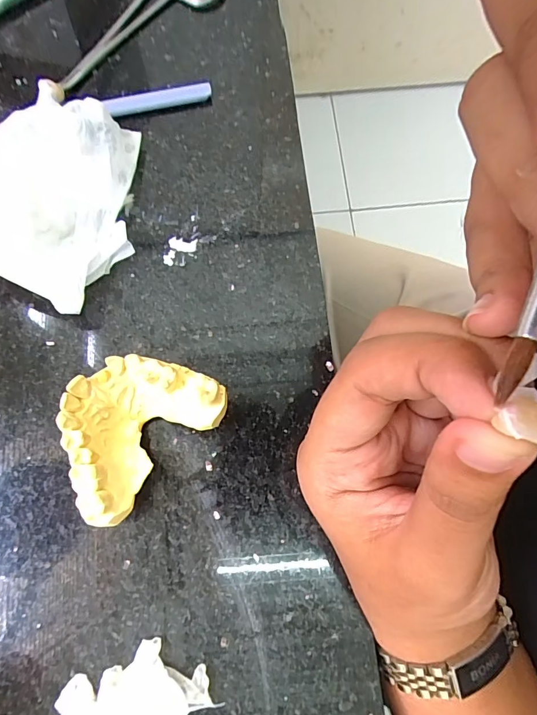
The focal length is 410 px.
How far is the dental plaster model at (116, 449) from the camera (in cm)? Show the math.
Endpoints: (80, 515), (216, 380)
Actual size ~ 7.9 cm
Size in the image = sqrt((216 - 80)**2 + (515 - 380)**2) = 192 px
Depth = focal length * actual size / size in the image = 410 * 7.9 / 192 = 16.9 cm
